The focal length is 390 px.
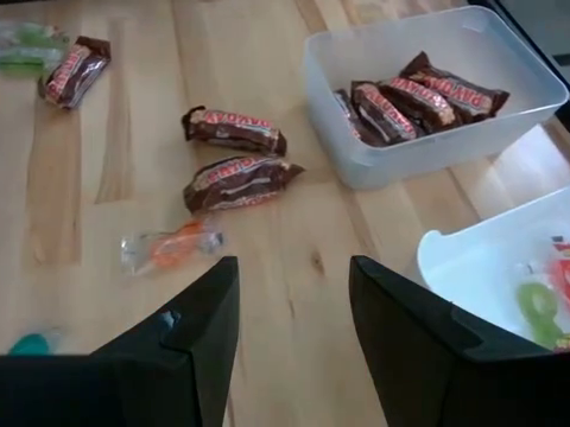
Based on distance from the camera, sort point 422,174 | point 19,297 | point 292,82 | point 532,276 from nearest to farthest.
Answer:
point 19,297 → point 532,276 → point 422,174 → point 292,82

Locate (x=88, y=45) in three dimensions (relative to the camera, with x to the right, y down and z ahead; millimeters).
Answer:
(-193, -165, 369)

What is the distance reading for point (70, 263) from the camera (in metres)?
0.28

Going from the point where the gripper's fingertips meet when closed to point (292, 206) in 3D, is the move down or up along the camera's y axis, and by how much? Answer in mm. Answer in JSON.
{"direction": "up", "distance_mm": 23}

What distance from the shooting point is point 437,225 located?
318 mm

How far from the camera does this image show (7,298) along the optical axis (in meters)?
0.26

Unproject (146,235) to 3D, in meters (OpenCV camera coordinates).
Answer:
(-0.106, 0.017, 0.293)

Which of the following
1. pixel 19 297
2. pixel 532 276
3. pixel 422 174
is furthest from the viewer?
pixel 422 174

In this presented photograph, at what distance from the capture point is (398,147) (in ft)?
0.89

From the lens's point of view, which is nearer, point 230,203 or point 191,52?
point 230,203

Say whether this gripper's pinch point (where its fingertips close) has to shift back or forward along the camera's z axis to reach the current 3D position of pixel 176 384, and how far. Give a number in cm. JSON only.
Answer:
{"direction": "back", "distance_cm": 6.1}

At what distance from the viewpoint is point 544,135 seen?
0.38 m

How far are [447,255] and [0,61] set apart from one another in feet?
1.47

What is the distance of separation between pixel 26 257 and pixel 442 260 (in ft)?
1.01

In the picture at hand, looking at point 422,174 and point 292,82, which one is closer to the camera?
point 422,174

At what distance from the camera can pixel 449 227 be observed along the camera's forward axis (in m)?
0.32

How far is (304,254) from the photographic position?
297 millimetres

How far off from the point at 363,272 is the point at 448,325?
0.096 ft

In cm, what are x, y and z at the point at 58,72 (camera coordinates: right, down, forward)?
(-21.0, -13.1, 34.9)

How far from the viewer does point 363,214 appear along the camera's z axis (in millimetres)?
318

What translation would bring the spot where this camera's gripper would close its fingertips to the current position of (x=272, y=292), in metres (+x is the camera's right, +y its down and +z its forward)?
(-0.015, 0.039, 0.171)

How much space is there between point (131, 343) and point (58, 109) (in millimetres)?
362

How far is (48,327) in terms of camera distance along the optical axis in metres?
0.26

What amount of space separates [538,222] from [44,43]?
492mm

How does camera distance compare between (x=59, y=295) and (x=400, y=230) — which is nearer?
(x=59, y=295)

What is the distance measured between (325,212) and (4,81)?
33.3cm

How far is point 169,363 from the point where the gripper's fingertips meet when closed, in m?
0.06
